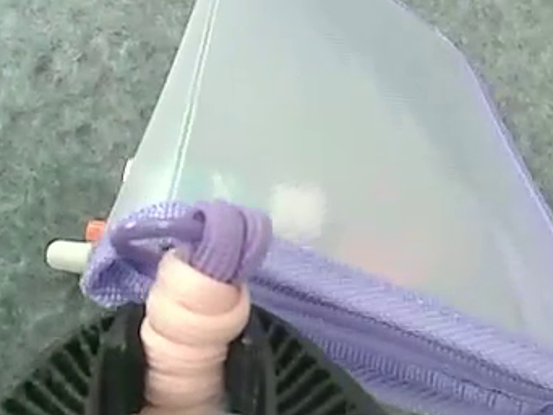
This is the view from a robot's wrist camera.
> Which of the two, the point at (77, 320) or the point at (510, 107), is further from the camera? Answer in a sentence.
Out of the point at (77, 320) and the point at (510, 107), the one further from the camera is the point at (510, 107).
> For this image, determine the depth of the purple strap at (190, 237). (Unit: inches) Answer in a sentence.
The estimated depth of the purple strap at (190, 237) from the camera is 5.2 inches.
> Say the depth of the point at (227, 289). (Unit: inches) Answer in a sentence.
The camera is separated from the point at (227, 289) by 4.9 inches.
